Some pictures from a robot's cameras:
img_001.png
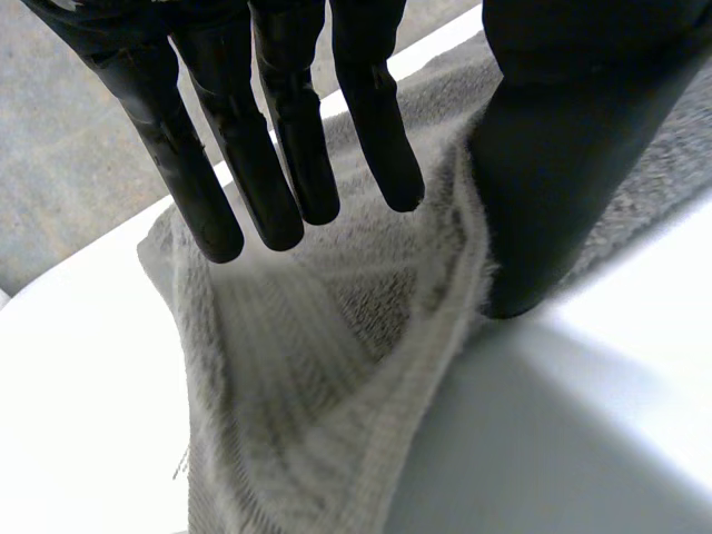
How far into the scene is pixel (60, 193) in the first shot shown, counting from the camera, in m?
0.560 meters
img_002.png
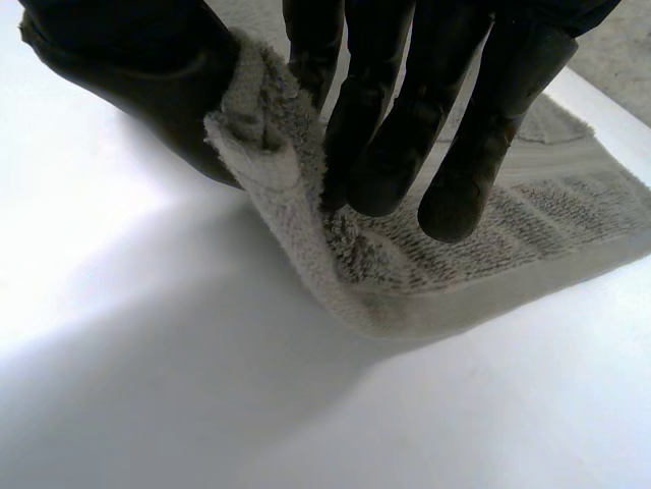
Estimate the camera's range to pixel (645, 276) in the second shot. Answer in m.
0.287 meters
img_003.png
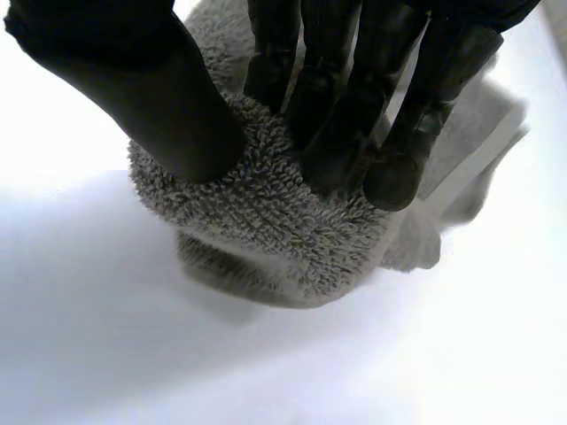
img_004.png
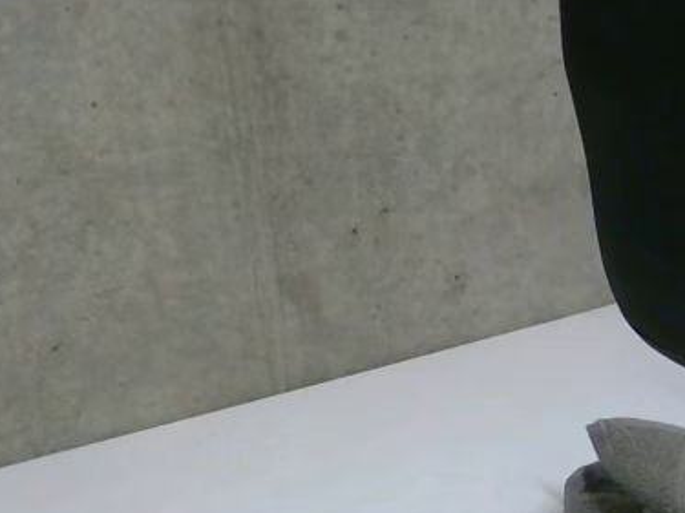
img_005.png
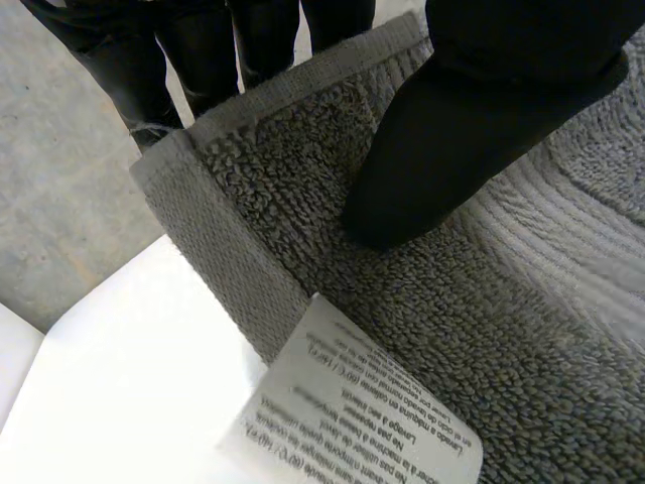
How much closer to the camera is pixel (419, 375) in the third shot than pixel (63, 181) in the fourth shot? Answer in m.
0.314 meters
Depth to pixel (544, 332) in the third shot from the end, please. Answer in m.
0.411 meters
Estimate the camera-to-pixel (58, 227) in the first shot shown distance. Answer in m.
0.573 meters
